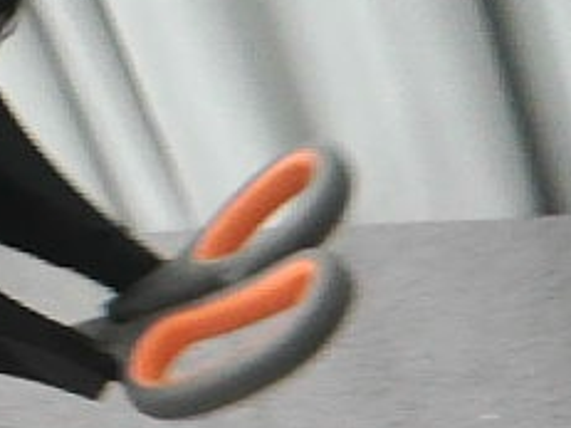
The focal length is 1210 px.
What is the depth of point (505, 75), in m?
0.704
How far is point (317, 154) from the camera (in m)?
0.319
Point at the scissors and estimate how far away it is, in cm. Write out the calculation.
Position in the image: (255, 268)
Endpoints: (128, 398), (342, 215)
Apparent size = sqrt((342 - 128)^2 + (398 - 215)^2) = 282 px
Real size: about 7.3 cm
Depth = focal length * real size / apparent size = 1210 * 7.3 / 282 = 31.3 cm
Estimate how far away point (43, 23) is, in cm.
85.0
